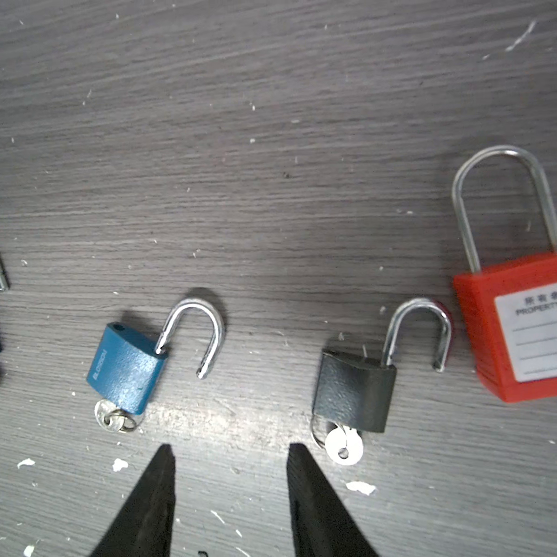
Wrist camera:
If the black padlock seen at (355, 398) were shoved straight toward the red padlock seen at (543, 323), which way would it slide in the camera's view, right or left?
right
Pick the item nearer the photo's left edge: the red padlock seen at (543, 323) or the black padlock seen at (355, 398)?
the black padlock
